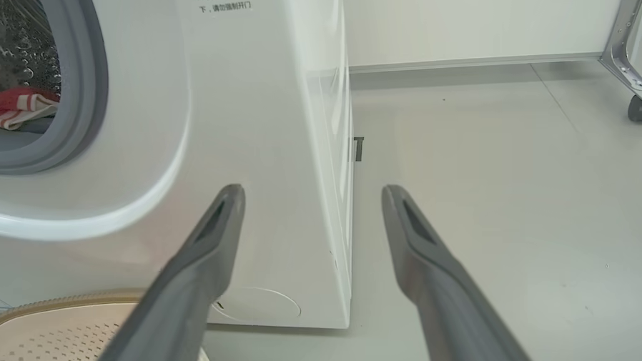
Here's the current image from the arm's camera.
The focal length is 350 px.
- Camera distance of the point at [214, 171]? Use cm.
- 25.0 centimetres
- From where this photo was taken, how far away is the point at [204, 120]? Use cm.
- 21.8 centimetres
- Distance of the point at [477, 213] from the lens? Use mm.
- 574 millimetres
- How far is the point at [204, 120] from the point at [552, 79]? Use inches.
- 34.7 inches
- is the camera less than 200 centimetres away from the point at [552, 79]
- Yes
